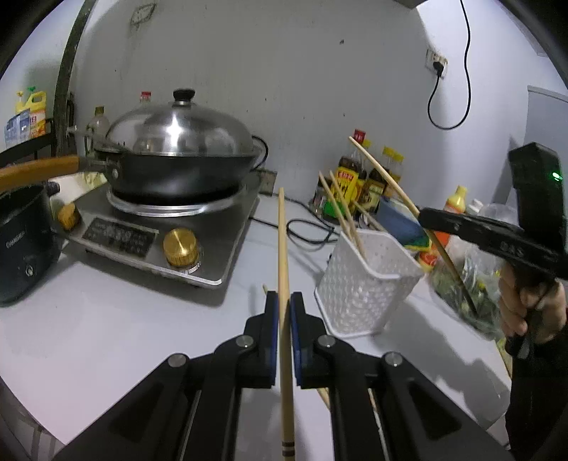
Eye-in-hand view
How far away from the viewer does the spot at (437, 265) sit?
A. 66.8 cm
B. 43.6 cm
B
How far away from the viewer does the spot at (359, 64) sit?
A. 28.6 cm
B. 18.2 cm
C. 70.1 cm
D. 44.7 cm
D
How far away from the viewer does the spot at (184, 109) sit?
A. 14.4 cm
B. 27.4 cm
C. 52.0 cm
D. 99.0 cm
B
How far away from the viewer does the spot at (176, 110) sit?
A. 26.1 cm
B. 17.5 cm
A
How far away from the viewer does the spot at (275, 299) sit?
A. 25.9 cm
B. 12.1 cm
C. 55.5 cm
B
How far away from the viewer does the spot at (260, 127) sit?
A. 22.7 cm
B. 35.8 cm
C. 56.5 cm
C
The spot at (359, 64) and the spot at (275, 299): distance?
A. 68.4 cm
B. 136.0 cm
C. 270.5 cm
A
